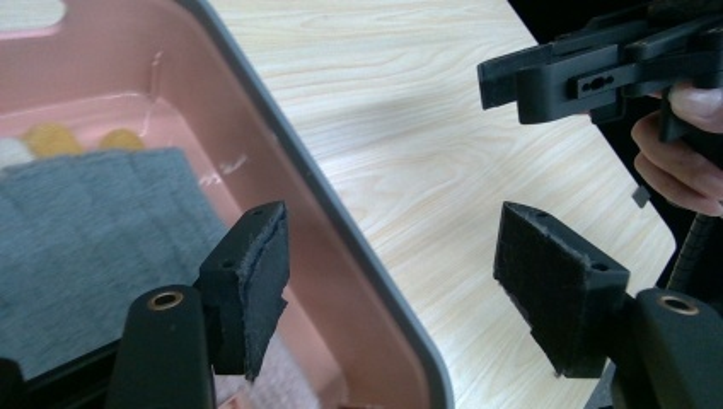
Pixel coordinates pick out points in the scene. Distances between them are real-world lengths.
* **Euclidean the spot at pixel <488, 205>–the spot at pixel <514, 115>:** 0.16 m
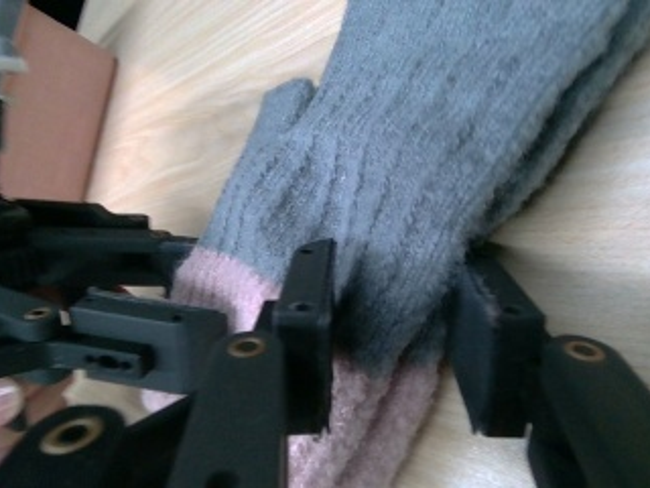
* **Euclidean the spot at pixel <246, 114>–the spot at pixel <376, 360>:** 0.16 m
